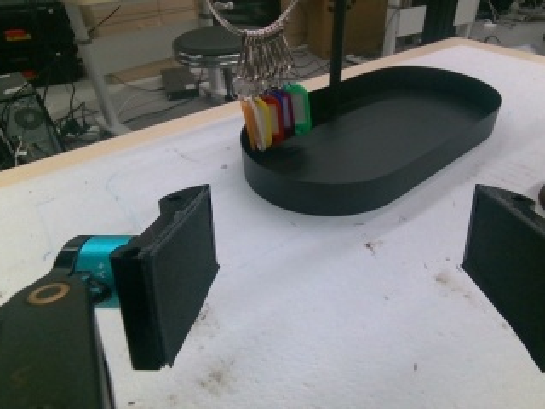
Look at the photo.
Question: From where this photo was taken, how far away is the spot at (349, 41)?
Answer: 2.561 m

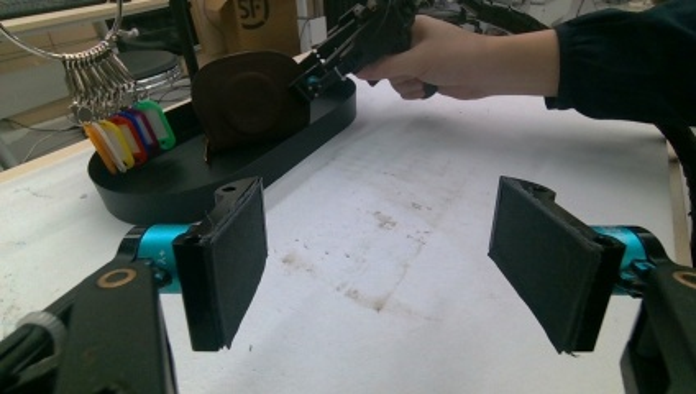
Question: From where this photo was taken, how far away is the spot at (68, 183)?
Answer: 0.327 m

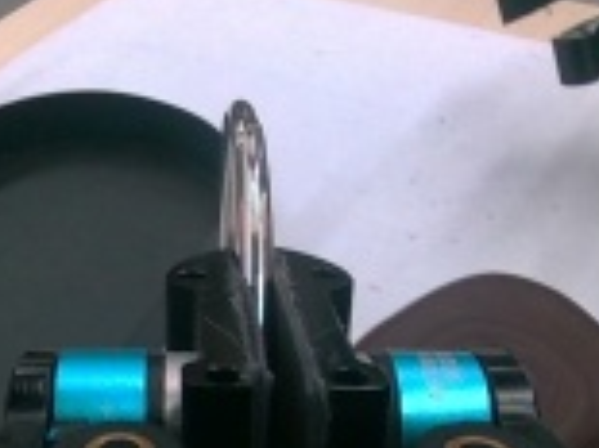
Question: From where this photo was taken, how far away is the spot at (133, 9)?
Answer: 0.588 m

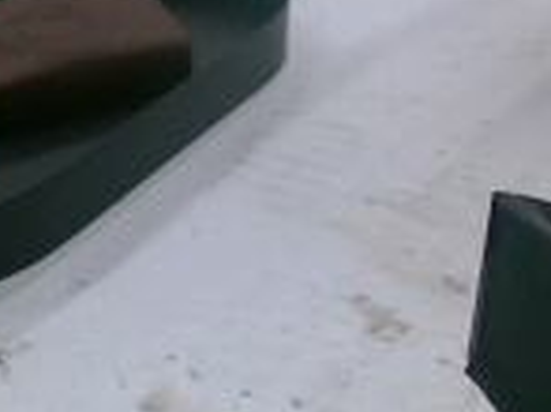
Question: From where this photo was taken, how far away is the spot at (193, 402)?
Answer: 0.225 m

